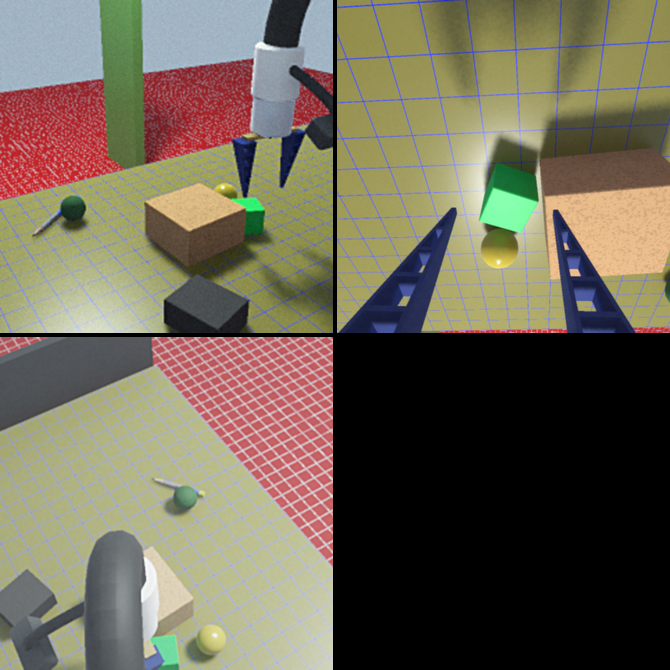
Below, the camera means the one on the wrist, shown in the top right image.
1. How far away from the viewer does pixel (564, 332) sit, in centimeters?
211.8
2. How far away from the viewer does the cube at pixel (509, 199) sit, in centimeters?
20.6
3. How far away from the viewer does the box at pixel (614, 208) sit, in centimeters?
18.3
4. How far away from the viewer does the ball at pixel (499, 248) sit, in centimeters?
25.1
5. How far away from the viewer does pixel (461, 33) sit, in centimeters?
18.1
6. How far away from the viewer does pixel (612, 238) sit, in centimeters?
20.1
